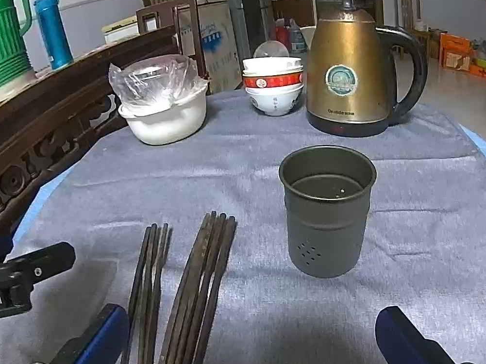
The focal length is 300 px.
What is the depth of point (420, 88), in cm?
41.0
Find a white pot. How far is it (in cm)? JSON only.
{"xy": [175, 123], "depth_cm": 51.3}
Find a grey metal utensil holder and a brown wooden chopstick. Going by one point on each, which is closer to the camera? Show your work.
Grey metal utensil holder: at (326, 182), depth ≈ 27.6 cm
Brown wooden chopstick: at (210, 258), depth ≈ 31.1 cm
Compare the depths: 27.6 < 31.1
Closer: grey metal utensil holder
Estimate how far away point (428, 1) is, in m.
2.79
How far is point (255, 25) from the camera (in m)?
2.68
